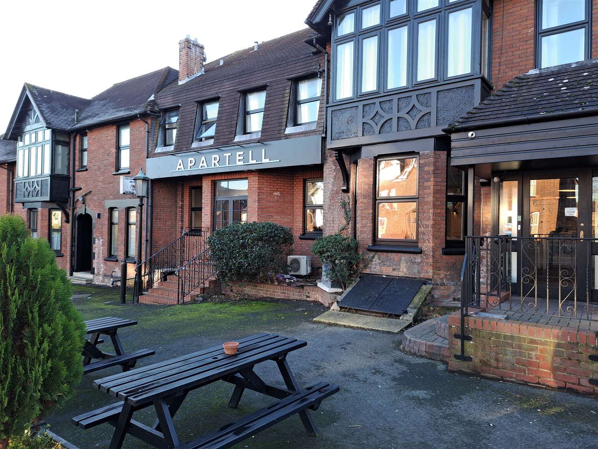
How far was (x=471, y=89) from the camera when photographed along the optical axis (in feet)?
25.1

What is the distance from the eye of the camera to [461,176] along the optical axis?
8.46 metres

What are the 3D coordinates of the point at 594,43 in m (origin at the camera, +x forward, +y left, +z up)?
(7.15, -5.18, 3.18)

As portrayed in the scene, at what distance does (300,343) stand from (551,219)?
5.35 metres

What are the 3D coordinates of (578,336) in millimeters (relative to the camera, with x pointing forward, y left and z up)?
(4293, -2950, -1176)

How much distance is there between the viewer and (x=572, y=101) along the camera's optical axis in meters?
5.82

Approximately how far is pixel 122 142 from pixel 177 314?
382 inches

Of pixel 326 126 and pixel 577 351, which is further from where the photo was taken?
pixel 326 126

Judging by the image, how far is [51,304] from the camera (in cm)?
304

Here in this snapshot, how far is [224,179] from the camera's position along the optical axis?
43.3ft

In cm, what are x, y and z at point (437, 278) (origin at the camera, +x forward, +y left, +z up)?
(805, -274, -107)

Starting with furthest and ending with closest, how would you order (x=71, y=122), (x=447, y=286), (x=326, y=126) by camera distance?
(x=71, y=122)
(x=326, y=126)
(x=447, y=286)

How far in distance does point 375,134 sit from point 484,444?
6526 mm

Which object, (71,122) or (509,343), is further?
(71,122)

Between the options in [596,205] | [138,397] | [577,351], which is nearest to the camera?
[138,397]

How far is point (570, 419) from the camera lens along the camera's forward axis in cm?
382

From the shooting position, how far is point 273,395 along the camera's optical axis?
382 centimetres

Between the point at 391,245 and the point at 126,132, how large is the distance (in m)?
12.1

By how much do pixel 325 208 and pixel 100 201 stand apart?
35.4 feet

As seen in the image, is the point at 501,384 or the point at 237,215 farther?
the point at 237,215

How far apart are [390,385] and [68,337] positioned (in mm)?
3389

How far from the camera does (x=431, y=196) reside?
8.09 metres

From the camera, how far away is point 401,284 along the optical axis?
8.16 metres
